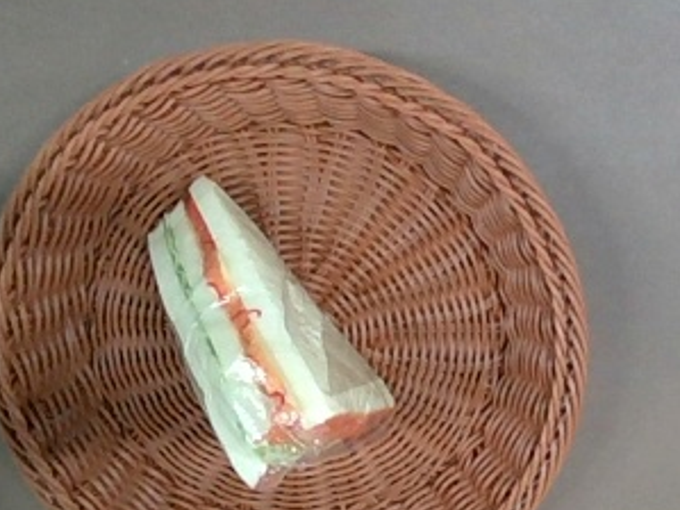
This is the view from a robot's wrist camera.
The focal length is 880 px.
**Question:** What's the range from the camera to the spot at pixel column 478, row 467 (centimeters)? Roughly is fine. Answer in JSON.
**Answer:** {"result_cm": 46}

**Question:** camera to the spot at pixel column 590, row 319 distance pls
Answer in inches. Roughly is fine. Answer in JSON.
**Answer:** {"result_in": 18}

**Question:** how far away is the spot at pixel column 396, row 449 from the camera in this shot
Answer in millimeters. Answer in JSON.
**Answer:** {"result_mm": 474}

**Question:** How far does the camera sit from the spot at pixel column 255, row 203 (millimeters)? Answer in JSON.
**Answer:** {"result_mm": 456}

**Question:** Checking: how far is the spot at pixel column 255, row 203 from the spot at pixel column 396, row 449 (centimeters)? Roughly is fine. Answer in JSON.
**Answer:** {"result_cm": 15}

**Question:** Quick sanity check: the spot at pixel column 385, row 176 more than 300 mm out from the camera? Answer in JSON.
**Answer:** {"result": true}

